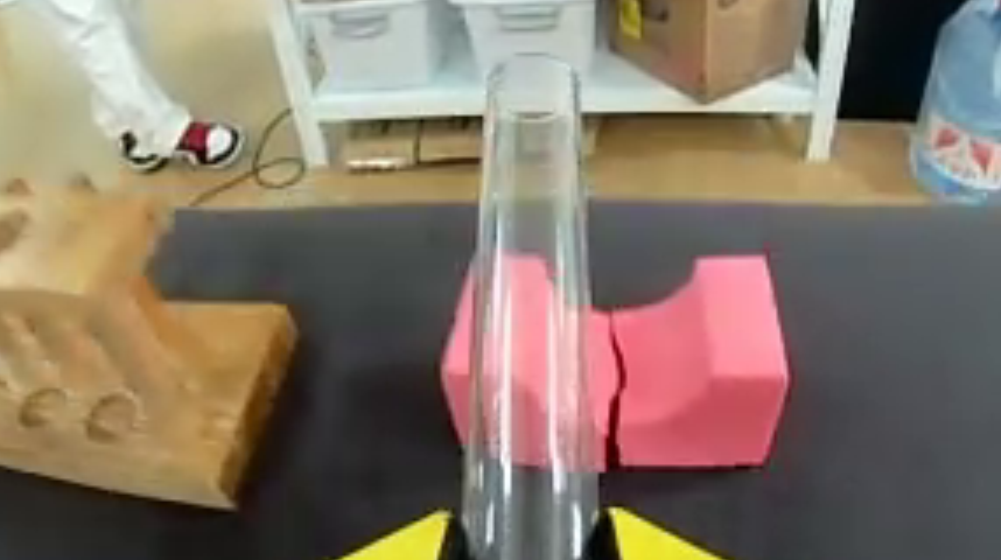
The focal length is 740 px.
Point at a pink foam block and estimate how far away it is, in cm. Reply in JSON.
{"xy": [701, 355], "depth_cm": 17.3}
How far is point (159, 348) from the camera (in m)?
0.172
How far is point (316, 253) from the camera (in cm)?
26.4
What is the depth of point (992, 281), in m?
0.234
